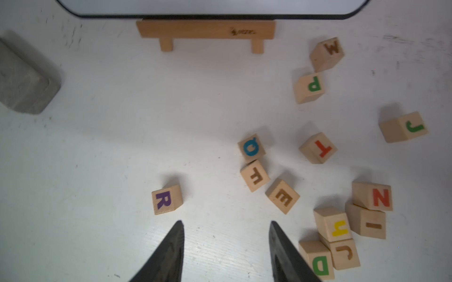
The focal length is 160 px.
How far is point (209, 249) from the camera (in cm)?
22.8
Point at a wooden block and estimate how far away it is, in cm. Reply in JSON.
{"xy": [327, 54], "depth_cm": 22.6}
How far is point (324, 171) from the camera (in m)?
0.23
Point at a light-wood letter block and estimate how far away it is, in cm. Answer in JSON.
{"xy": [316, 254], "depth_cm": 19.2}
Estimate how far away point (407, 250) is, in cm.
21.4
